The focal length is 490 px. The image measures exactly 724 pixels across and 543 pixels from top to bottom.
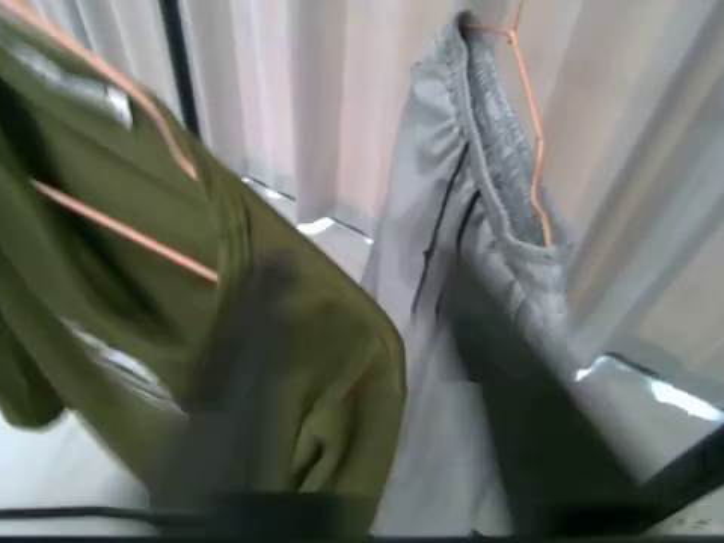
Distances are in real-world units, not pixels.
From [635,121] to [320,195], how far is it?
0.916m

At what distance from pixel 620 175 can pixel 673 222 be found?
5.44 inches

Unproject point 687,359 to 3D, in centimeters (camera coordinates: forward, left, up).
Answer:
(133.3, -85.2, -23.2)

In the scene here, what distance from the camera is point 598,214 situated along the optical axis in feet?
3.742

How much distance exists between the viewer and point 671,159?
37.72 inches

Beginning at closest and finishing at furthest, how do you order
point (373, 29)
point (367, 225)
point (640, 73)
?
point (640, 73) → point (373, 29) → point (367, 225)

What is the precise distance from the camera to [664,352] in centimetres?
135.9

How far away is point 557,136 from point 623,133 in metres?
0.129

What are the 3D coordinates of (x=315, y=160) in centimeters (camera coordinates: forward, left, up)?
(148.8, 14.2, 34.1)

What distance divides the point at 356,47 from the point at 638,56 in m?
0.635

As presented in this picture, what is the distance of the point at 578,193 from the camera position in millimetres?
1150

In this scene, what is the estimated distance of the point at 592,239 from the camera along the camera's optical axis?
1194 mm

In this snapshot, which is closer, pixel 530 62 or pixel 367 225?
pixel 530 62

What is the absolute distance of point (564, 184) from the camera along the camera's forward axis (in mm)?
1151

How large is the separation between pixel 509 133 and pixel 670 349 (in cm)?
124.0

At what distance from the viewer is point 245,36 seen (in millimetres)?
1412

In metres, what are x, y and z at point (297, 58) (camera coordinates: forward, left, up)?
(1.238, 0.166, 0.550)

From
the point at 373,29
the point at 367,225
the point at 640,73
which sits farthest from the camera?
the point at 367,225

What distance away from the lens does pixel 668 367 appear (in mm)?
1380

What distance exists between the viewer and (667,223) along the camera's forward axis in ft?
3.410

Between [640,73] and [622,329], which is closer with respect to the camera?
[640,73]

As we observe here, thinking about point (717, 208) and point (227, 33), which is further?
point (227, 33)

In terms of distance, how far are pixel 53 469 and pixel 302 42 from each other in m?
1.187
